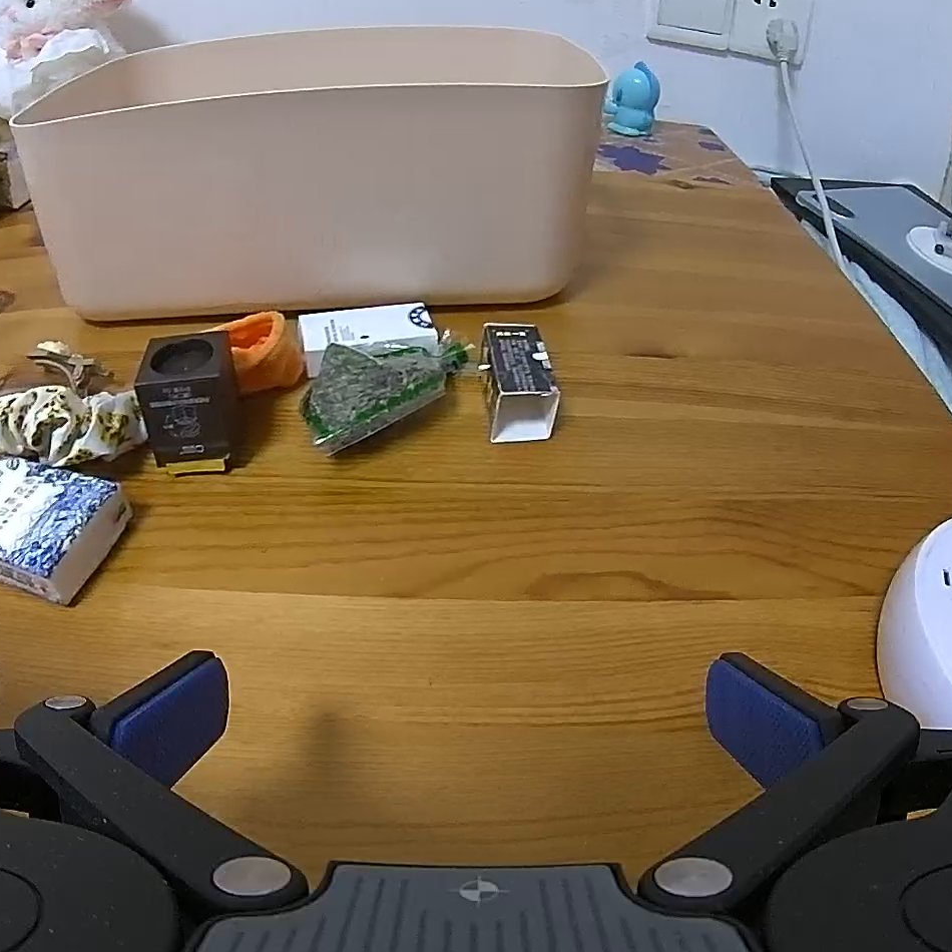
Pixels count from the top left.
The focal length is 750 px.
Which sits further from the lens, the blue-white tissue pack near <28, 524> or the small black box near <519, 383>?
The small black box.
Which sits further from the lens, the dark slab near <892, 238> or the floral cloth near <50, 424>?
The dark slab.
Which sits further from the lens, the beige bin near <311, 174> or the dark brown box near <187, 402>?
The beige bin.
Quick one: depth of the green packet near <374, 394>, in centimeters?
26.7 cm.
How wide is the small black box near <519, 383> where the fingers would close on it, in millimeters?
25 mm.
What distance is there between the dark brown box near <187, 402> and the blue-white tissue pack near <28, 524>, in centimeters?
7.1 cm.
